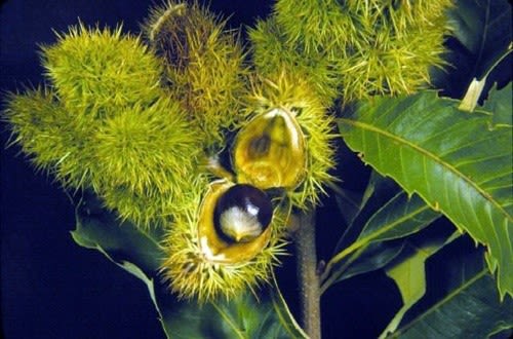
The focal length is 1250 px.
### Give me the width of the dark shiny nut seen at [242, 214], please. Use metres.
0.016

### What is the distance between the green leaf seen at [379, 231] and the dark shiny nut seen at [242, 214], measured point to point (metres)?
0.046

